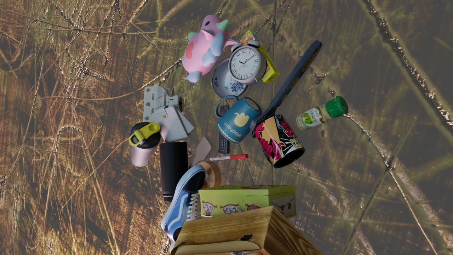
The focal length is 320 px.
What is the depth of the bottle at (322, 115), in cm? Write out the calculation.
Edge pixels: (298, 126), (346, 102)
Actual span ≈ 11.8 cm
Span in the image = √((346 - 298)² + (126 - 102)²) = 54 px
Distance from the camera = focal length · actual span / span in the image = 320 · 11.8 / 54 = 69.9 cm
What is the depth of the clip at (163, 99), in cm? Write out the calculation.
Edge pixels: (143, 103), (182, 103)
Actual span ≈ 13.1 cm
Span in the image = 182 - 143 = 39 px
Distance from the camera = focal length · actual span / span in the image = 320 · 13.1 / 39 = 107.5 cm
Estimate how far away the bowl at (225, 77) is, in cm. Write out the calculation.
Edge pixels: (218, 64), (239, 95)
Actual span ≈ 10.3 cm
Span in the image = √((239 - 218)² + (95 - 64)²) = 37 px
Distance from the camera = focal length · actual span / span in the image = 320 · 10.3 / 37 = 89.1 cm
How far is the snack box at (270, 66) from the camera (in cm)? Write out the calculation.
Edge pixels: (245, 33), (273, 80)
Actual span ≈ 14.2 cm
Span in the image = √((273 - 245)² + (80 - 33)²) = 55 px
Distance from the camera = focal length · actual span / span in the image = 320 · 14.2 / 55 = 82.6 cm
